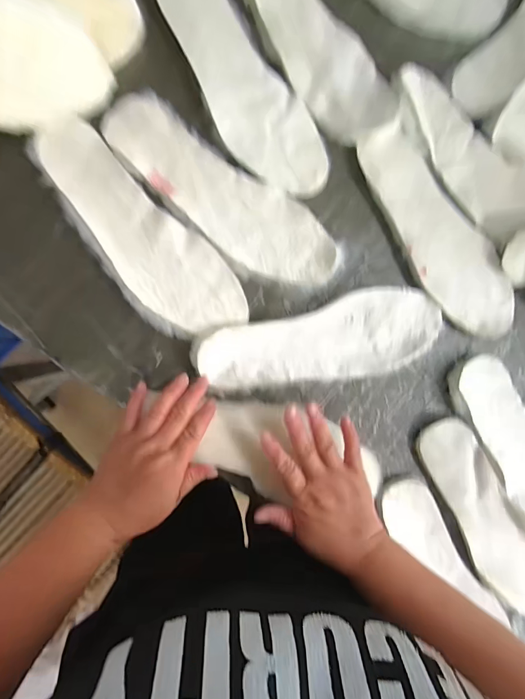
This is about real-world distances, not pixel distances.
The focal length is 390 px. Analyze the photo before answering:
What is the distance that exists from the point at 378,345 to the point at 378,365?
0.077 feet

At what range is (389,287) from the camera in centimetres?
44.9

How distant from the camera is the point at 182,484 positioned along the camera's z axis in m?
0.39

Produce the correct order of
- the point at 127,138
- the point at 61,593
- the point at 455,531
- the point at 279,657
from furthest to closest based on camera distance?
the point at 455,531 → the point at 127,138 → the point at 61,593 → the point at 279,657

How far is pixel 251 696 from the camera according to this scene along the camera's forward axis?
0.21 metres

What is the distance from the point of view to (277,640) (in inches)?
9.46

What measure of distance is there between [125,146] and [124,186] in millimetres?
41

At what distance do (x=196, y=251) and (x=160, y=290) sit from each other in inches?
2.24

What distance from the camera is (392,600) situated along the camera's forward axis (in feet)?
1.16

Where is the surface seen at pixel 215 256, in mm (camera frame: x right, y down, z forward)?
(-50, -99, 420)

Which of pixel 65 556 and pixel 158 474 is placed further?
pixel 158 474

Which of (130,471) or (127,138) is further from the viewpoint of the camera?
(127,138)

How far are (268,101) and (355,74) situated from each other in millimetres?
103

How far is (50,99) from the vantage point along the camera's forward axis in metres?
0.37

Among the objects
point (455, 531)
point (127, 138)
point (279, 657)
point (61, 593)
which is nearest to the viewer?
point (279, 657)

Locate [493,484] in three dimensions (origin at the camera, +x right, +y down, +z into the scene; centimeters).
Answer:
(27.2, 15.9, 45.9)

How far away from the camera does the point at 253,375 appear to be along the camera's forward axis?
42.3 centimetres

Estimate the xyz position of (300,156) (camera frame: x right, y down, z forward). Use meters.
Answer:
(0.041, -0.210, 0.424)

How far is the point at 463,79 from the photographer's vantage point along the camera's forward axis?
446 mm

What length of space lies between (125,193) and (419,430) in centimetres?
42.4

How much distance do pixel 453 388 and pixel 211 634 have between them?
36.1 centimetres

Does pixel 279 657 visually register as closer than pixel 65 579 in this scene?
Yes

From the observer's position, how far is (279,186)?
422 mm
